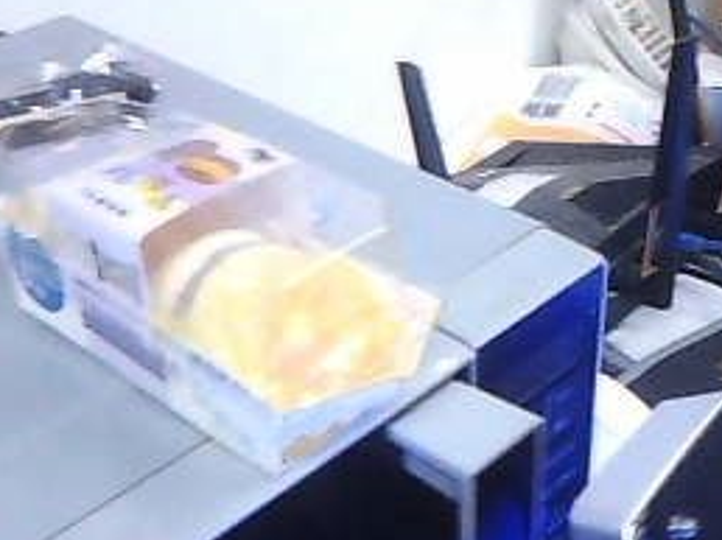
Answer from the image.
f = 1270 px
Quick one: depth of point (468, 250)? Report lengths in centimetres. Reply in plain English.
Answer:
Point (468, 250) sits 46.7cm from the camera.
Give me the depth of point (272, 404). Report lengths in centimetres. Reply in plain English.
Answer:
Point (272, 404) sits 35.3cm from the camera.
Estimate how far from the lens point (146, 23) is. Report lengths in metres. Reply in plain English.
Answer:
The z-distance from the camera to point (146, 23) is 0.825m.
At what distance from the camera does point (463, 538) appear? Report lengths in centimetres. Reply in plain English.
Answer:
The distance between the lens and point (463, 538) is 39.5cm.
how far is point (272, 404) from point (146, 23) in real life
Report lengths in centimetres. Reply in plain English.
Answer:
Between point (146, 23) and point (272, 404), the distance is 51.8cm.
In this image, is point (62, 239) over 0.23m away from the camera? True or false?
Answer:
true
